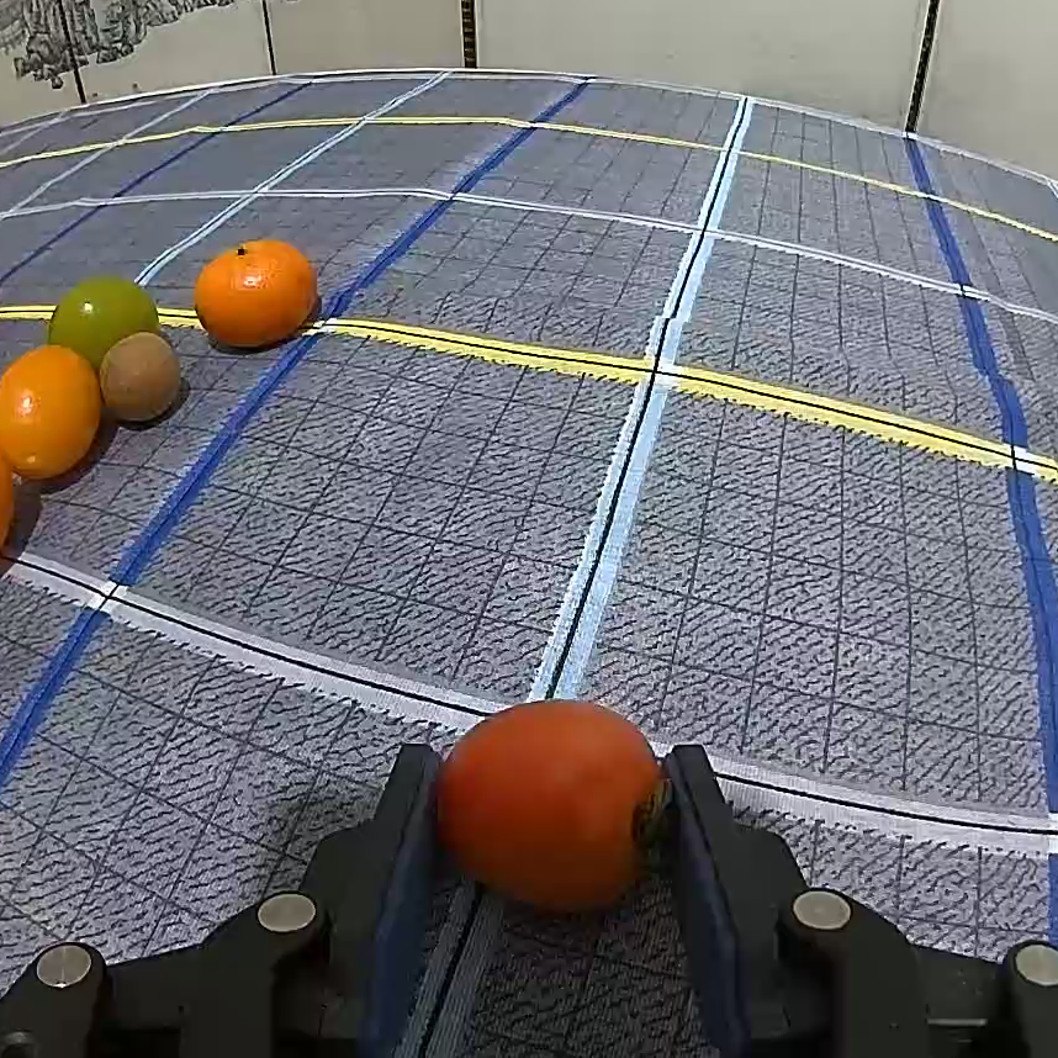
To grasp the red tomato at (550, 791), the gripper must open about 3.0 centimetres.
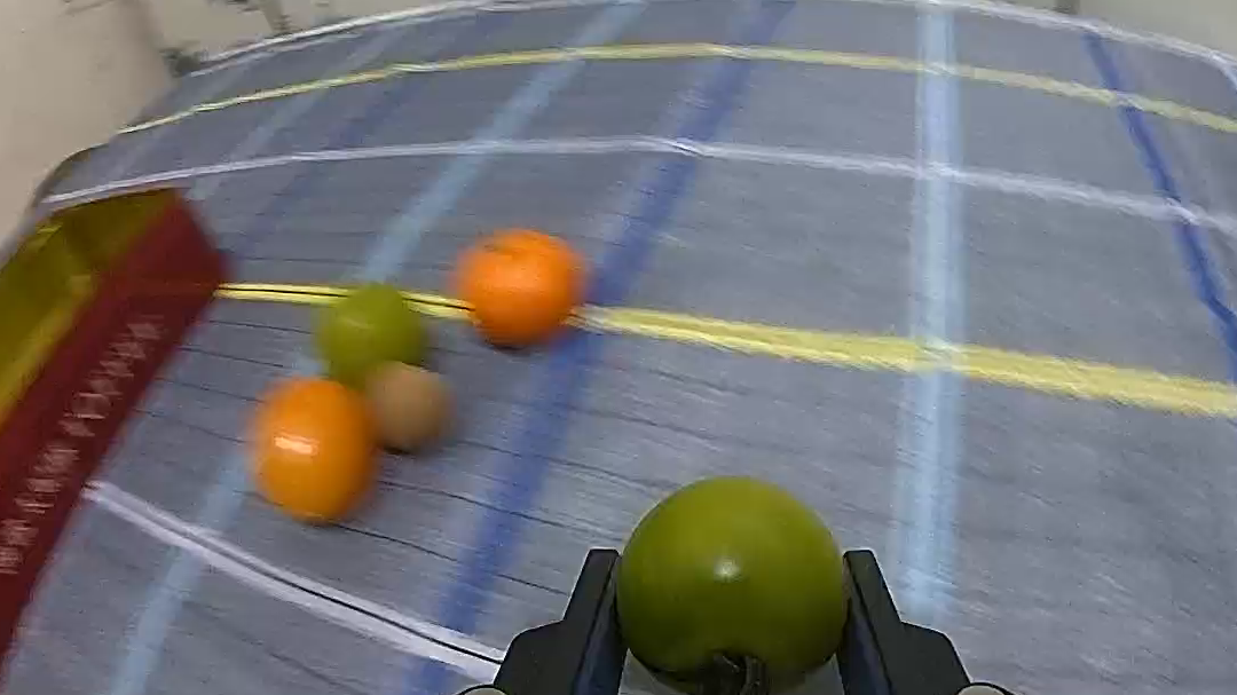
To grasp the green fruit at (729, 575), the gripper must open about 3.5 centimetres.
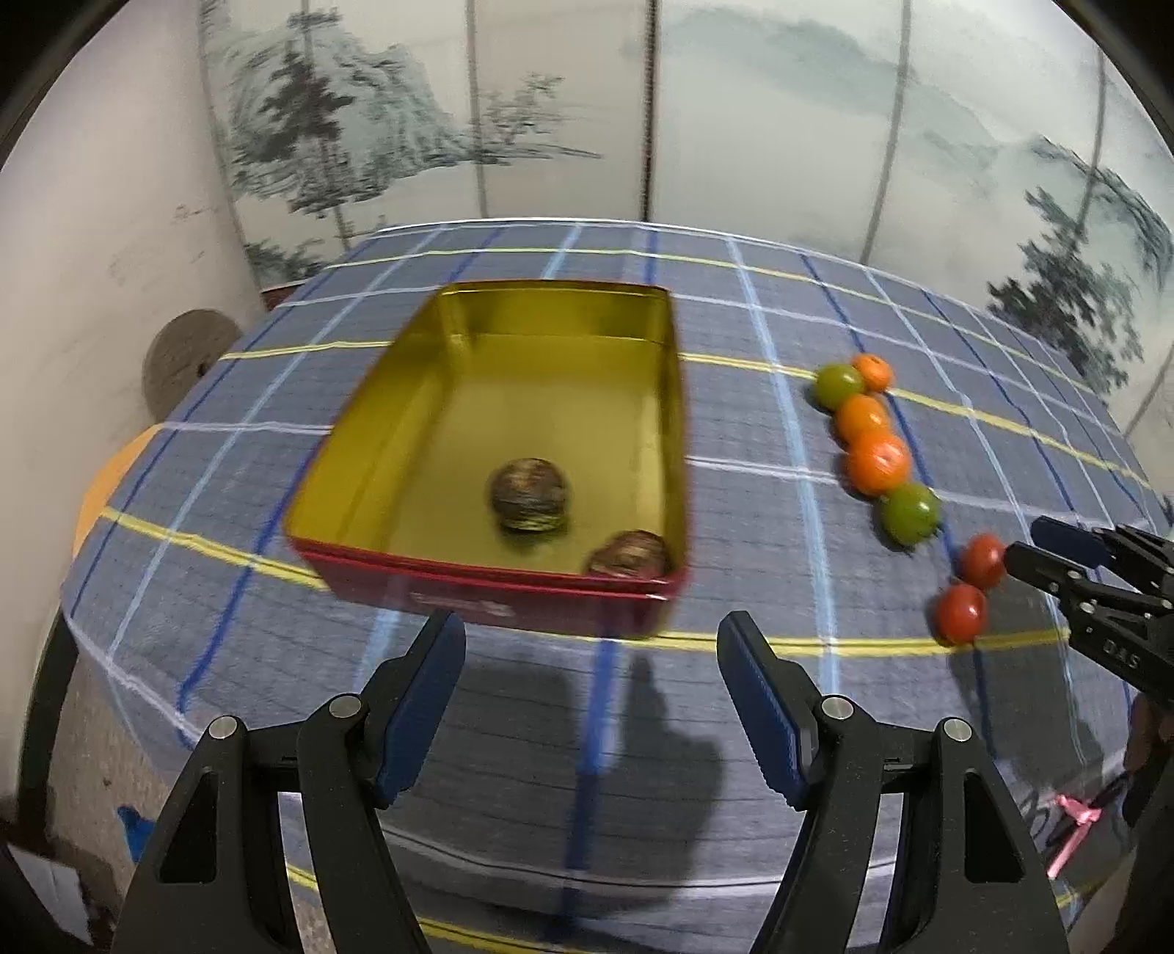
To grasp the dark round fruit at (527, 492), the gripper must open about 3.7 centimetres.
